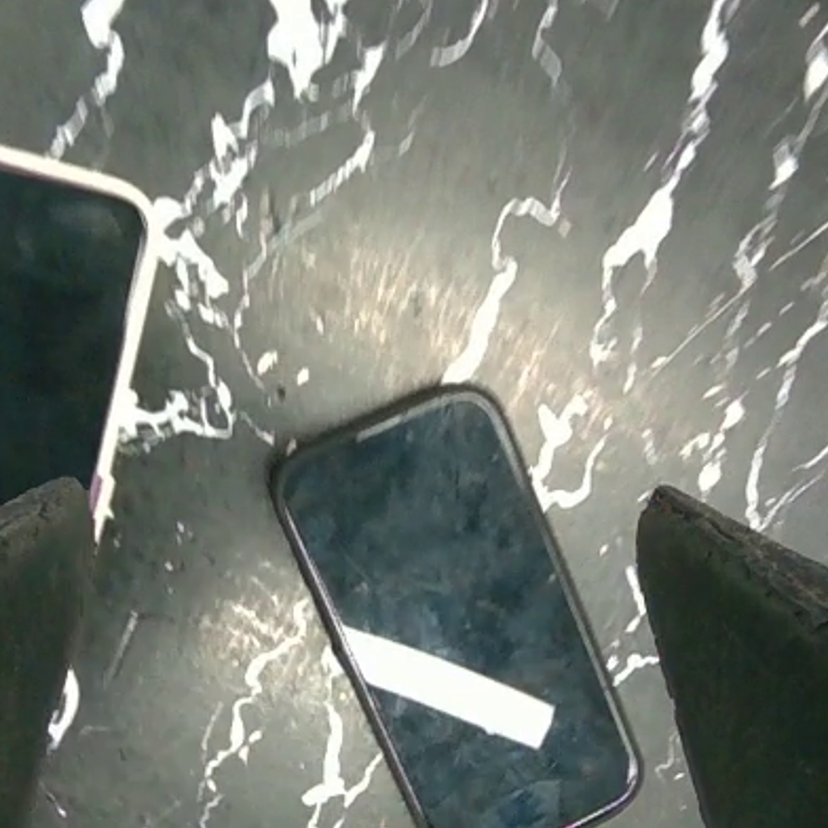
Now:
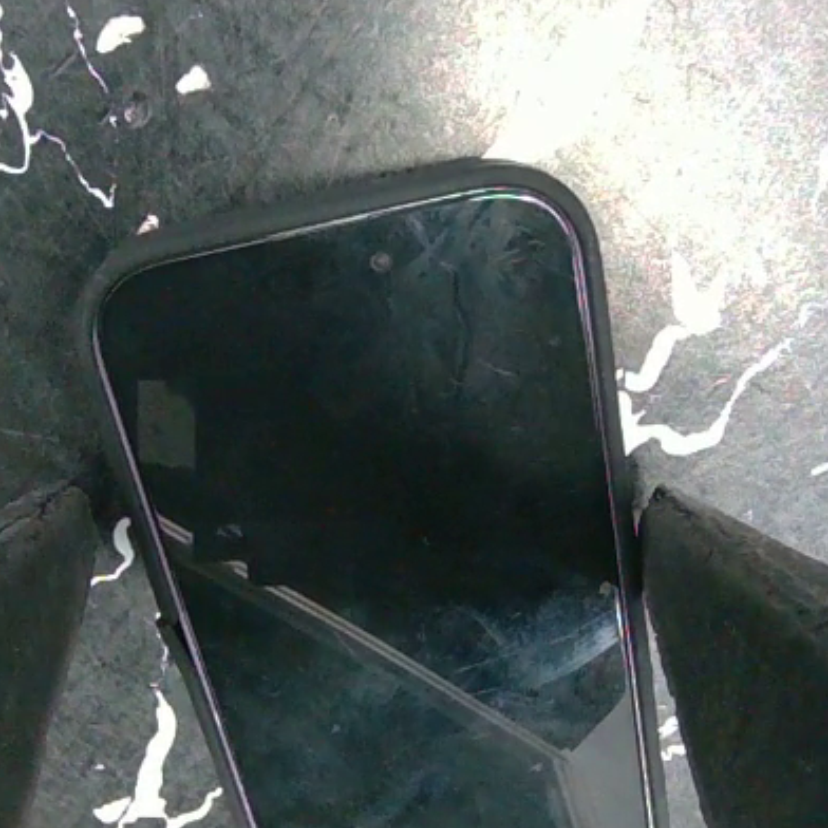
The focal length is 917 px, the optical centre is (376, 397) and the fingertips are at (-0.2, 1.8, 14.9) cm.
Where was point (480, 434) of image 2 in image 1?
[471, 513]
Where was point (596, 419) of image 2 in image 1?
[525, 493]
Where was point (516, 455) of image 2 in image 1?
[491, 517]
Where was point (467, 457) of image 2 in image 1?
[468, 523]
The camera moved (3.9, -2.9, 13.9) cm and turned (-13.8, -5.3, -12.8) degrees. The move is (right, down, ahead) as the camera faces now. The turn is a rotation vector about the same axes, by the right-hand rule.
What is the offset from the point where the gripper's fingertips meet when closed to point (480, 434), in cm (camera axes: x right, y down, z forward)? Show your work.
Same point in image 1: (471, 513)
Lens distortion: small
Without the rotation = (471, 513) rotated by (13.8, 5.3, 12.8) degrees = (553, 321)
Shift in y = 321 − 434 = -113 px
Pixels from centre = 321 − 397 = -76 px
Depth = (focal length × move down − pixels from centre × move ahead) / shift = (917 × (-2.9) − (-76) × 13.9) / (-113) = (-2659.3 − (-1056.4)) / (-113) = -1602.9 / (-113) = 14.2 cm
Right of the camera = (x − centre x) × depth / focal length = (480 − 376) × 14.2 / 917 = 1.6 cm
Down from the camera = (y − centre y) × depth / focal length = (434 − 397) × 14.2 / 917 = 0.6 cm
Offset = (right, down, depth) − fingertips = (1.6, 0.6, 14.2) − (-0.2, 1.8, 14.9) = (1.8, -1.2, -0.7) cm
If I closed now, would that point be between the fingertips? maybe
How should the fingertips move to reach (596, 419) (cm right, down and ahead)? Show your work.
Same point in image 1: (525, 493)
Lens distortion: small
Without the rotation = (525, 493) rotated by (13.8, 5.3, 12.8) degrees = (612, 313)
Shift in y = 313 − 419 = -106 px
Pixels from centre = 313 − 397 = -84 px
Depth = (focal length × move down − pixels from centre × move ahead) / shift = (917 × (-2.9) − (-84) × 13.9) / (-106) = (-2659.3 − (-1167.6)) / (-106) = -1491.7 / (-106) = 14.1 cm
Right of the camera = (x − centre x) × depth / focal length = (596 − 376) × 14.1 / 917 = 3.4 cm
Down from the camera = (y − centre y) × depth / focal length = (419 − 397) × 14.1 / 917 = 0.3 cm
Offset = (right, down, depth) − fingertips = (3.4, 0.3, 14.1) − (-0.2, 1.8, 14.9) = (3.6, -1.5, -0.8) cm
If I closed now, would that point be between the fingertips? maybe
